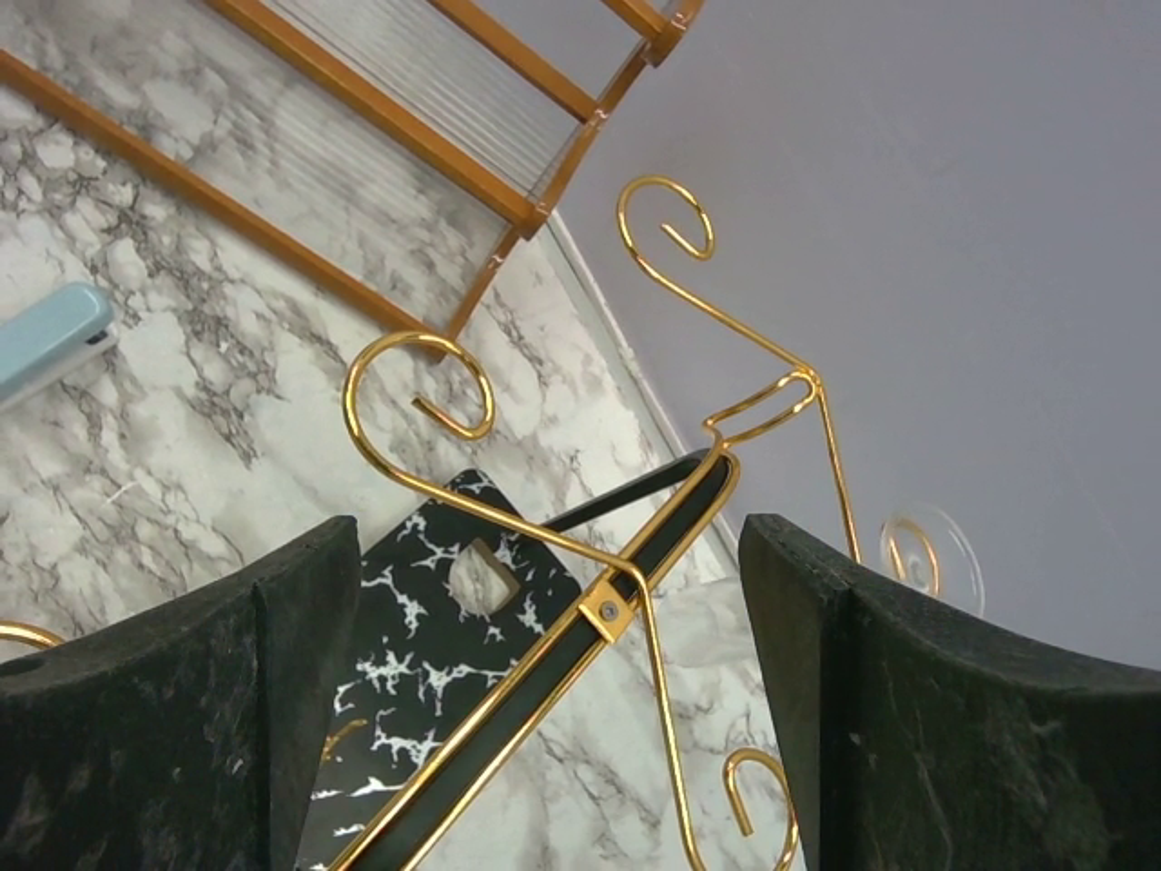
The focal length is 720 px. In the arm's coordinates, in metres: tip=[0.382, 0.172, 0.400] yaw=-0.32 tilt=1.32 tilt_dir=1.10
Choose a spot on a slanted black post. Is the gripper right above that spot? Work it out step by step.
Slanted black post: at (534, 695)
Where the gripper would land: (272, 674)
Gap right in the image ≈ 0.049 m
Gap up in the image ≈ -0.027 m
Image right, in the arm's axes = (cos(yaw), sin(yaw)) = (cos(-0.32), sin(-0.32)) = (0.949, -0.315)
Image up, in the arm's axes = (-sin(yaw), cos(yaw)) = (0.315, 0.949)
Move = gap right × image right + gap up × image up = 0.049 × (0.949, -0.315) + (-0.027) × (0.315, 0.949) = (0.038, -0.041) m
Target = tip + move = (0.382, 0.172) + (0.038, -0.041) = (0.420, 0.131) m
Length of the move = √(0.038² + (-0.041)²) = 0.056 m
Lined up (within 0.02 m)? 0.056 ≥ 0.02, so no
